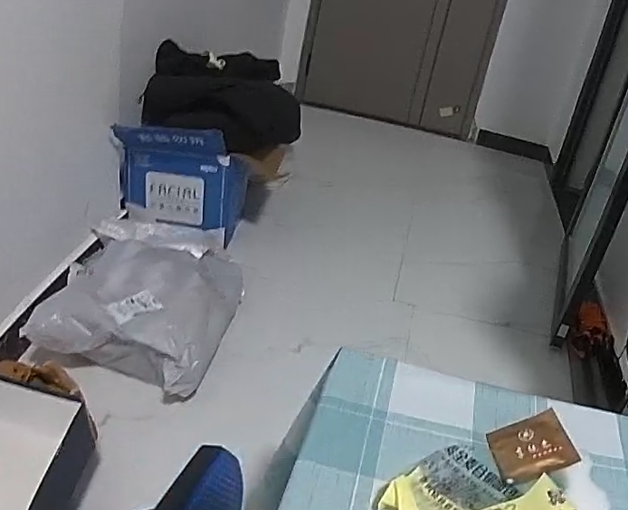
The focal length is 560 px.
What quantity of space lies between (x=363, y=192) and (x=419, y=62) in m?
0.937

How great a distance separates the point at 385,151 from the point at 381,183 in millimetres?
338

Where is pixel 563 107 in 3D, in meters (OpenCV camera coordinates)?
(1.112, -0.706, 2.330)

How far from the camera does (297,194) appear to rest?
1.771 m

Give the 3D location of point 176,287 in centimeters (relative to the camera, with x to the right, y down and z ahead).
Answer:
(-26.7, 5.8, 105.9)

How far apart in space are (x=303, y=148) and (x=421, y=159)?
479 mm

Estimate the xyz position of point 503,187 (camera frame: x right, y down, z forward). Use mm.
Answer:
(728, -270, 2079)

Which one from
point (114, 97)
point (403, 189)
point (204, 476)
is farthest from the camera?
point (403, 189)

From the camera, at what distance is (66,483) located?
644mm

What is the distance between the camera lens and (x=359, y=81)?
8.342 ft

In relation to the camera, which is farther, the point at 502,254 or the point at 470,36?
the point at 470,36

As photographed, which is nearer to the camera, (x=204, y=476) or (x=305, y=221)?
(x=204, y=476)

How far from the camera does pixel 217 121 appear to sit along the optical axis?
122.9 cm

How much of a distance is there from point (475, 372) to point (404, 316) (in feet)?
0.732

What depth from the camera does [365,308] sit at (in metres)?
1.303

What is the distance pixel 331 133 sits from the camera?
230.6 cm

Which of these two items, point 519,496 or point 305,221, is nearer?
point 519,496

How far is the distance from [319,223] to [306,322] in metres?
0.468

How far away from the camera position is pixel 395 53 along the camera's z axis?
244.2 centimetres

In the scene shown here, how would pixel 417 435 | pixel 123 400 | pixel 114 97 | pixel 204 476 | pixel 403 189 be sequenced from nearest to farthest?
pixel 204 476
pixel 417 435
pixel 123 400
pixel 114 97
pixel 403 189

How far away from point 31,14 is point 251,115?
565 millimetres

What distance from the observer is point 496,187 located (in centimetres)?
206.7

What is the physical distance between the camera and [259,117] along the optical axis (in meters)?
1.267
